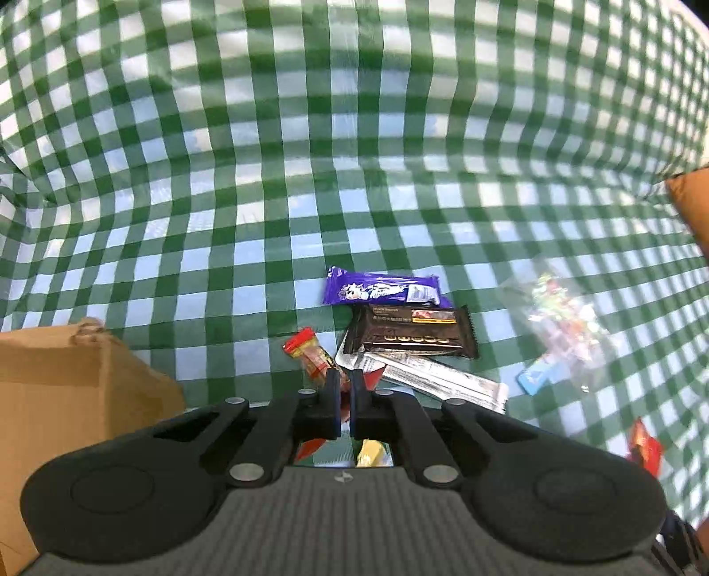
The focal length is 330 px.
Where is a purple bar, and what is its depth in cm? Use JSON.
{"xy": [380, 290], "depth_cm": 29.7}
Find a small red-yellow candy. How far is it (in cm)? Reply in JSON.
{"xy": [310, 358], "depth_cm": 27.8}
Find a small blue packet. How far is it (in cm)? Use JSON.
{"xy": [538, 376], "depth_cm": 28.0}
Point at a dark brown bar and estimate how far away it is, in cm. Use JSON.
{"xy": [411, 339], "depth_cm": 28.1}
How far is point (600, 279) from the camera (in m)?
0.343
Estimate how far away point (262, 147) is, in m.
0.367
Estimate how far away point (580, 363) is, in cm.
28.8
